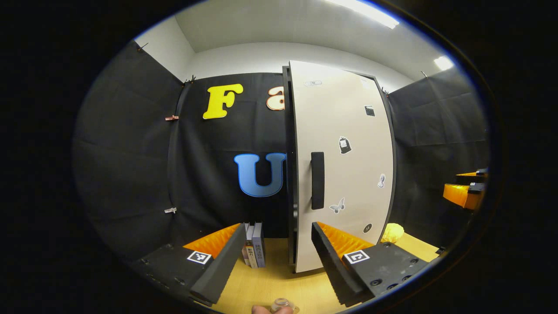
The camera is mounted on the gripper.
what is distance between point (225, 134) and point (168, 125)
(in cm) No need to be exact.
Best guess: 46 centimeters.
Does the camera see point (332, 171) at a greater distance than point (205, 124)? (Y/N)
N
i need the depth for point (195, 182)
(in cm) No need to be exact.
I'd estimate 80 centimeters.
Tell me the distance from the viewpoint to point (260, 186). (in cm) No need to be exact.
The camera is 83 centimeters from point (260, 186).
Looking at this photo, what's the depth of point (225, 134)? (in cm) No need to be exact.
83 centimeters from the camera.
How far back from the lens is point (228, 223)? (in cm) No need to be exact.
Roughly 80 centimeters from the viewpoint.
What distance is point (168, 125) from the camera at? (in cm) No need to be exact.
Point (168, 125) sits about 73 centimeters away.
